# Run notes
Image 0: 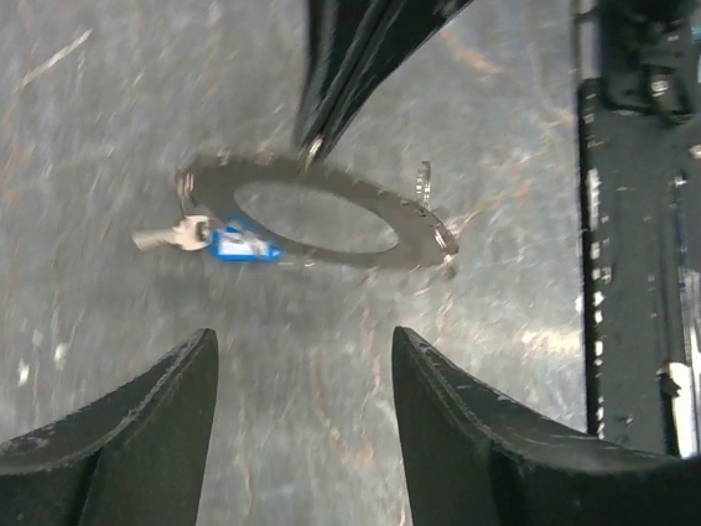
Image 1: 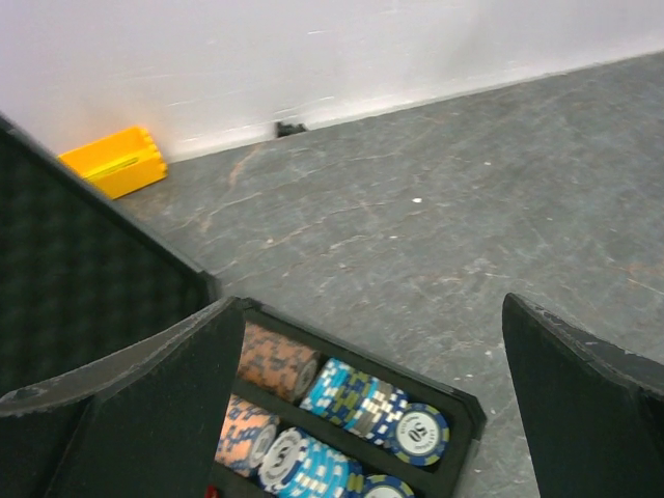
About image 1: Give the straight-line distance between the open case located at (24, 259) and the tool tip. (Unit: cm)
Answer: Roughly 28.4 centimetres.
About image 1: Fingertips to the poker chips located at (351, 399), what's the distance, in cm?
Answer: The fingertips are 15.9 centimetres from the poker chips located at (351, 399).
